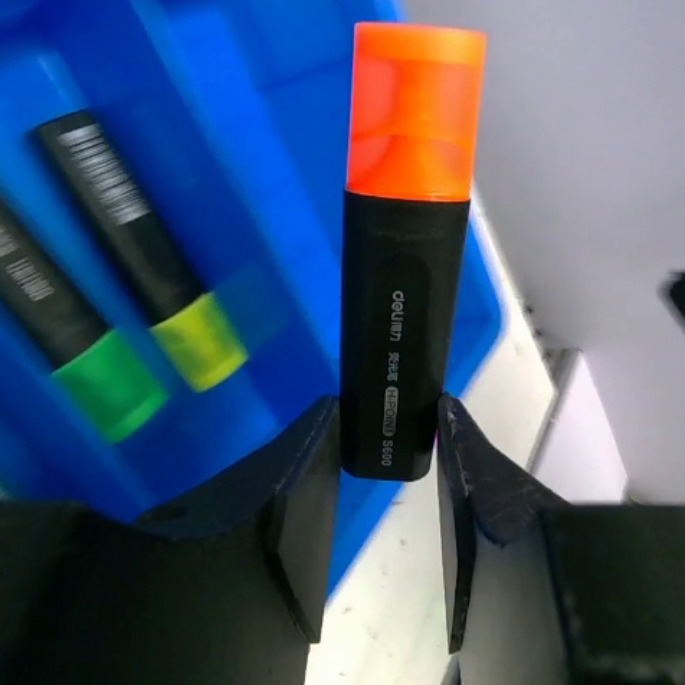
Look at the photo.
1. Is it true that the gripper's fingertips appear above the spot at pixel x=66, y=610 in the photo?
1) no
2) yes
2)
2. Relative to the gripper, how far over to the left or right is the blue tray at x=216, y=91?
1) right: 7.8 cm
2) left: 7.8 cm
2)
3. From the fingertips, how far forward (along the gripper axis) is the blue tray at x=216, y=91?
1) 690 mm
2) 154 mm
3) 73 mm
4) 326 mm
2)
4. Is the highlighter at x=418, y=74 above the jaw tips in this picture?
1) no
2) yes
2)
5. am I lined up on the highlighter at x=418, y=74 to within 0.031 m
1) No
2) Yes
1)
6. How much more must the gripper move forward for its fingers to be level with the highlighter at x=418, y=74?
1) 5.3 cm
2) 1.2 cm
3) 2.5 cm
3)
